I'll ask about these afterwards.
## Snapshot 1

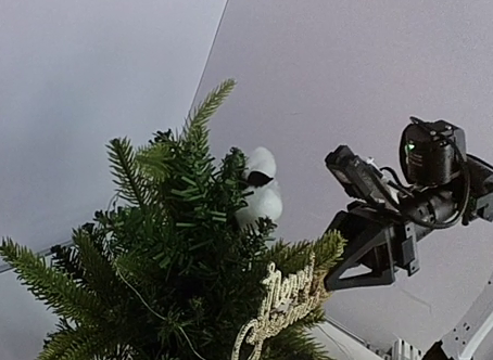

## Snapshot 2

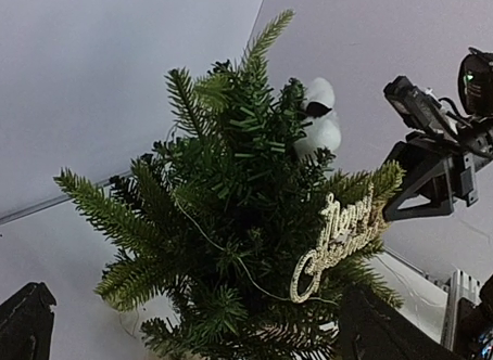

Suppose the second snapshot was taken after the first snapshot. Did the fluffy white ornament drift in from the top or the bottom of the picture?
the bottom
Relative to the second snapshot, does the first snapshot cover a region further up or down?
up
